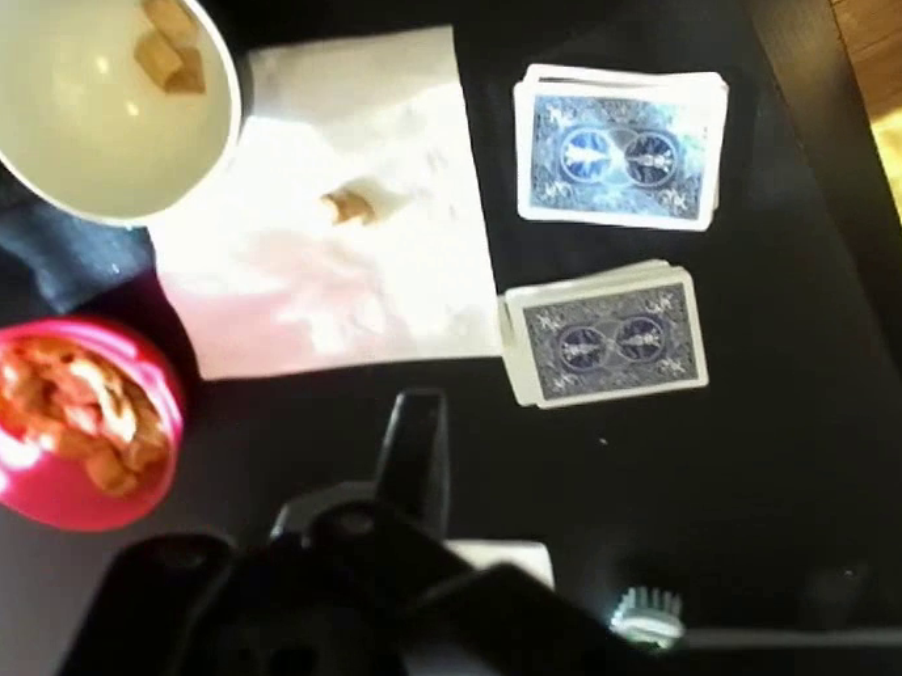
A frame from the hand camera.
the napkin depth estimate: 49.5 centimetres
the napkin - width: 16.5 centimetres
the white bowl depth (from camera): 43.7 centimetres
